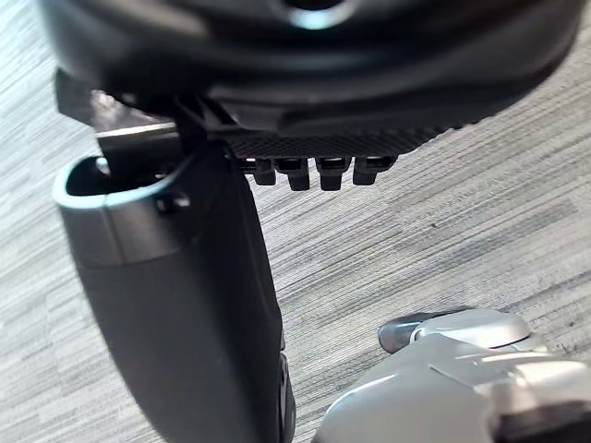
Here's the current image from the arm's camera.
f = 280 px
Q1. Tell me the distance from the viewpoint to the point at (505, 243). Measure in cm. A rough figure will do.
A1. 53cm

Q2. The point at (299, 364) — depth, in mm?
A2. 592mm

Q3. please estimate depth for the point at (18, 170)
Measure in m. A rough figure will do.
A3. 1.01m

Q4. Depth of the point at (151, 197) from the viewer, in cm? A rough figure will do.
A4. 4cm

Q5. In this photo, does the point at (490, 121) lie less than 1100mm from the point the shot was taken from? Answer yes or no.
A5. yes

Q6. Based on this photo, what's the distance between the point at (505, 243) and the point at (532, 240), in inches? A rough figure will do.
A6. 2in

